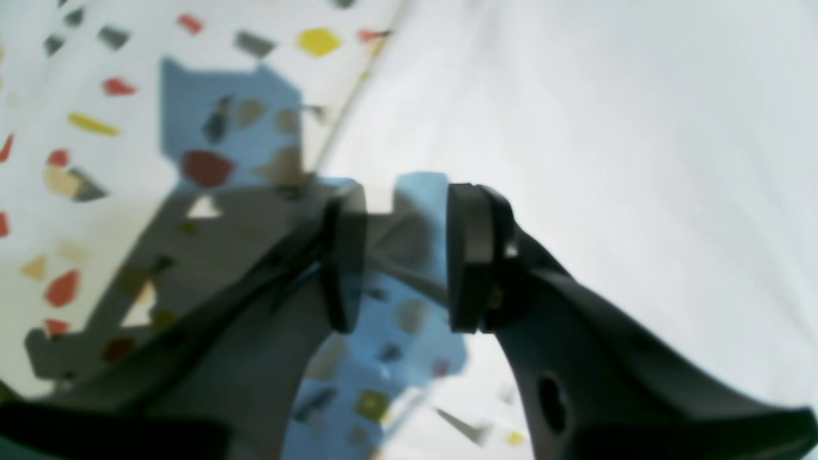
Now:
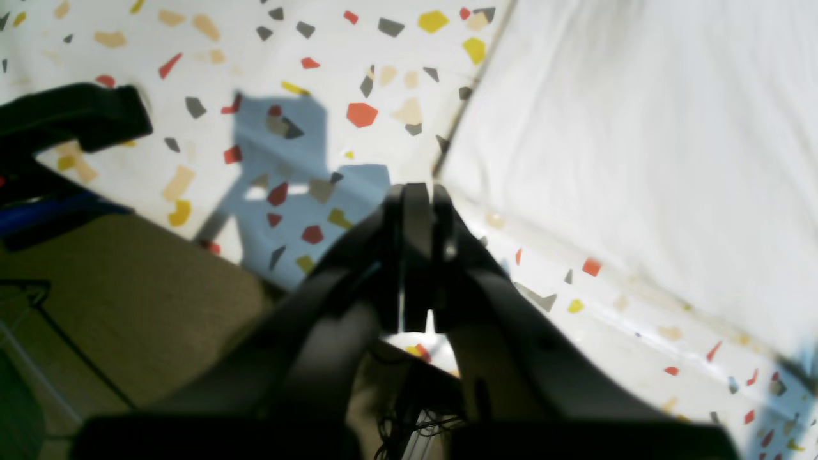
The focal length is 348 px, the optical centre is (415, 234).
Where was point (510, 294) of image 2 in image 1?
on the gripper
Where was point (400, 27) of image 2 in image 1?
[270, 45]
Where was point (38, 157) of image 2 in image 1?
out of view
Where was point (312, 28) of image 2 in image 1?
[125, 35]
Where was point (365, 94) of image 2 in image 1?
[213, 139]
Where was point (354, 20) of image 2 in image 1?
[196, 29]
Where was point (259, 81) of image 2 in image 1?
[37, 115]
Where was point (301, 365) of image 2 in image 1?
on the gripper
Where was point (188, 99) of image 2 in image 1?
out of view
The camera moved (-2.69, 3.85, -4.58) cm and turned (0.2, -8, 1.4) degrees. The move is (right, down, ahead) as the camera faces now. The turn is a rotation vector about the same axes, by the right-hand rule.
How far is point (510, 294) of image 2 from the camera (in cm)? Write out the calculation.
Match in image 1: it moves with the camera, so can't triangulate
Depth by eye ≈ 7.8 cm
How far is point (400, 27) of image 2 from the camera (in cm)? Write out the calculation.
Match in image 1: (270, 45)
Lens distortion: small
Corrected for the turn = (270, 45) rotated by (-0.2, 8, -1.4) degrees = (320, 58)
Parallax in x = 320 − 400 = -80 px
Pixels from centre = 320 − 415 = -95 px
Depth = (focal length × move right − pixels from centre × move ahead) / parallax = (348 × (-2.69) − (-95) × (-4.58)) / (-80) = (-936.12 − 435.1) / (-80) = -1371.22 / (-80) = 17.1 cm
